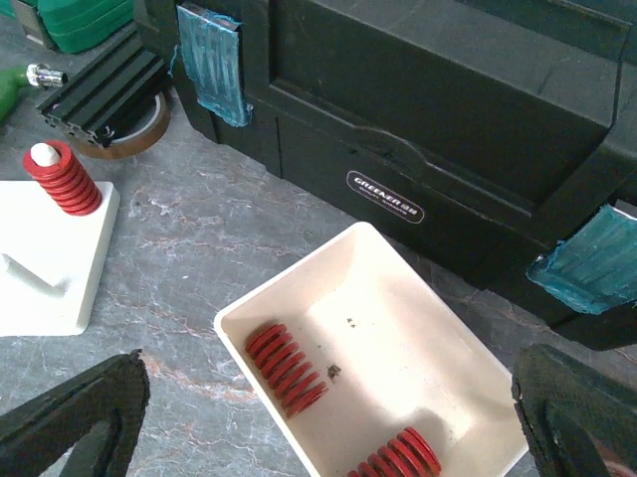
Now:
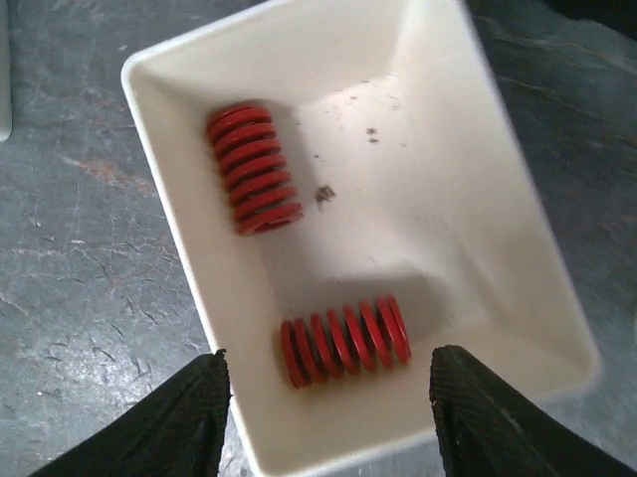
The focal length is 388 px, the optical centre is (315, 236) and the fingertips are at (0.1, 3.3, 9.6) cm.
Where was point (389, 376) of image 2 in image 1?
out of view
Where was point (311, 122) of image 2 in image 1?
[309, 324]
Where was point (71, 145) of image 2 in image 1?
[130, 342]
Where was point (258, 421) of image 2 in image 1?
out of view
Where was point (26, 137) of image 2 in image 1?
[95, 333]
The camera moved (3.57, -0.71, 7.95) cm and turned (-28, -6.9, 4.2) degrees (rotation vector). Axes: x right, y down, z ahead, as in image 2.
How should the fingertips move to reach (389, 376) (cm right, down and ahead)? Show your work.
In image 1: out of view, so can't triangulate
Depth by eye ~ 15.5 cm
Right of the camera = (x - centre x) * depth / focal length = (389 - 315) * 15.5 / 388 = 3.0 cm
Down from the camera = (y - centre y) * depth / focal length = (376 - 236) * 15.5 / 388 = 5.6 cm
Offset = (right, down, depth) - fingertips = (3.0, 5.6, 15.5) - (0.1, 3.3, 9.6) = (2.9, 2.3, 5.9) cm
Between the fingers? no
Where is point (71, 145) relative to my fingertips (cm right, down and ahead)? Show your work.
In image 1: (130, 342)
Lens distortion: small
With the camera's turn undone = (130, 342) rotated by (28, 6.9, -4.2) degrees = (189, 159)
Disparity in x = 189 - 71 = 118 px
Pixels from centre = 189 - 315 = -126 px
Depth = (focal length * move right - pixels from centre * move ahead) / disparity = (388 * 3.57 - (-126) * 7.95) / 118 = (1385.16 - (-1001.7)) / 118 = 2386.86 / 118 = 20.2 cm
Right of the camera ~ -12.9 cm
Down from the camera ~ -4.8 cm
Offset = (right, down, depth) - fingertips = (-12.9, -4.8, 20.2) - (0.1, 3.3, 9.6) = (-13.0, -8.1, 10.6) cm
Between the fingers? no
